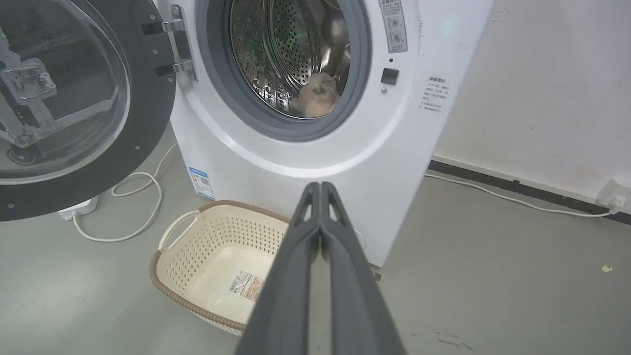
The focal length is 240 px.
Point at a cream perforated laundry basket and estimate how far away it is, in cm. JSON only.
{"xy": [216, 266], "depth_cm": 62.4}
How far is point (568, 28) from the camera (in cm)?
59.1
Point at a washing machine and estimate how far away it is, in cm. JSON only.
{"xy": [315, 162], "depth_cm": 51.9}
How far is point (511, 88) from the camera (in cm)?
72.6
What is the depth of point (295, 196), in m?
0.58
